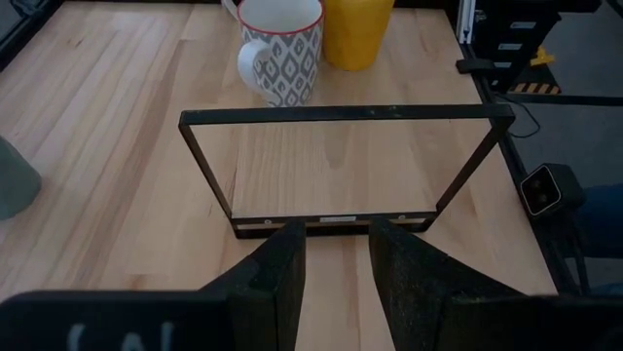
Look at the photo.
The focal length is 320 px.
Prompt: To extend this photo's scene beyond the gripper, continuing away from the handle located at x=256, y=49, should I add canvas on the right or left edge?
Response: right

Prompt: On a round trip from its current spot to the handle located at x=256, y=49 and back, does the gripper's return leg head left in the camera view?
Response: no

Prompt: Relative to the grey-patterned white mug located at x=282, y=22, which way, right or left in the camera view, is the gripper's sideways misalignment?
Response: right

